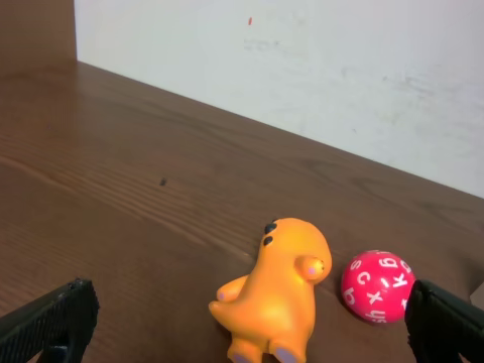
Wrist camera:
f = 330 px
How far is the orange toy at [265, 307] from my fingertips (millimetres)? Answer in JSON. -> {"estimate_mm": 137}
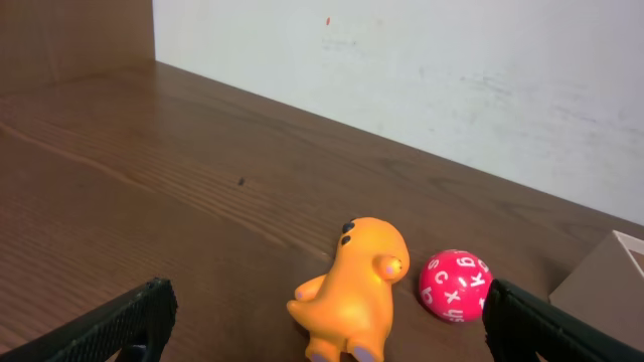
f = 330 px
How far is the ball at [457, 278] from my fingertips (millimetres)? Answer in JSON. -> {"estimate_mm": 225}
